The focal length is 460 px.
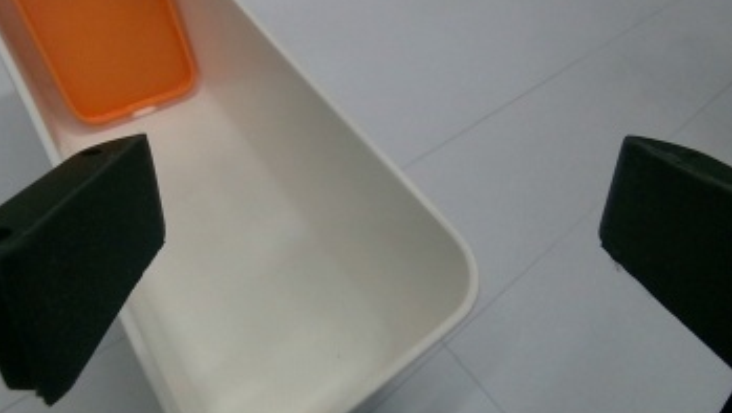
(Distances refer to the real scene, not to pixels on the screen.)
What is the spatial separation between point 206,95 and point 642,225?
261mm

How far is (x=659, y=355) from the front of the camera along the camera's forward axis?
0.804ft

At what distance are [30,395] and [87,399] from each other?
23 mm

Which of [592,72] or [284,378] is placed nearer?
[284,378]

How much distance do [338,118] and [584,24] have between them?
33.8 centimetres

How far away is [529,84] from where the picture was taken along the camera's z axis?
0.348m

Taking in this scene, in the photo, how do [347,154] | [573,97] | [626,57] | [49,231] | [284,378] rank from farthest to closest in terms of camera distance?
[626,57] > [573,97] > [284,378] > [347,154] > [49,231]

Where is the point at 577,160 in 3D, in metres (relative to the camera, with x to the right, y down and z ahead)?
(0.144, -0.032, 0.313)

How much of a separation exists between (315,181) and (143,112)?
0.131 meters

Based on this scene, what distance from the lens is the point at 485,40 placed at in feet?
1.213

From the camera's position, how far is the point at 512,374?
22.6cm

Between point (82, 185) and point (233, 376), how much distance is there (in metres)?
0.158

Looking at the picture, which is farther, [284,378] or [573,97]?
[573,97]

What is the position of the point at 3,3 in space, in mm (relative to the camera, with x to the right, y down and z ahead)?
(-179, -100, 214)

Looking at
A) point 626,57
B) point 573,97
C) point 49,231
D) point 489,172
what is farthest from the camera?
point 626,57

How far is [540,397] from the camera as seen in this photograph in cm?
22.2

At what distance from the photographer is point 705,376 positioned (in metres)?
0.243

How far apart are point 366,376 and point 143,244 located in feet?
0.495

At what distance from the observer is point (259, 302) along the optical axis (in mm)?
222

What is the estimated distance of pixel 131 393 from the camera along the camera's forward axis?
0.632 feet

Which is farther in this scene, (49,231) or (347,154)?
(347,154)

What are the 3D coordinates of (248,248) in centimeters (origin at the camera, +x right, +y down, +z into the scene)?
(-6.1, 2.2, 23.6)

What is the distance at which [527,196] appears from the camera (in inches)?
11.32
